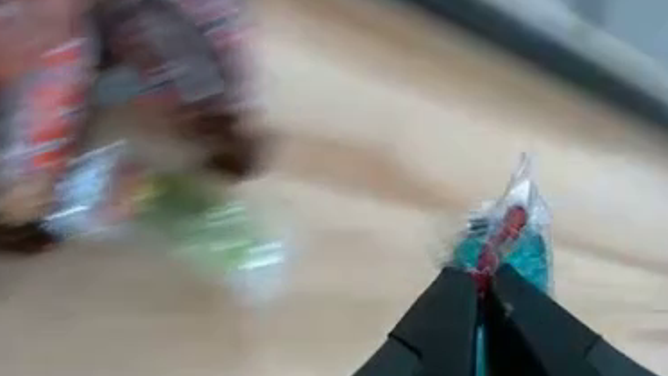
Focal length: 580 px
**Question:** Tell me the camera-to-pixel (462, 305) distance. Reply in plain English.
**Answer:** The estimated depth of pixel (462, 305) from the camera is 8.2 cm.

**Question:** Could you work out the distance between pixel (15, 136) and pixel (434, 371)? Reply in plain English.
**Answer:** The distance of pixel (15, 136) from pixel (434, 371) is about 15.3 cm.

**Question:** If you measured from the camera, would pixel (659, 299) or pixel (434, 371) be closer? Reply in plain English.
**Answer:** Weighing pixel (659, 299) against pixel (434, 371) for camera distance, the nearer is pixel (434, 371).

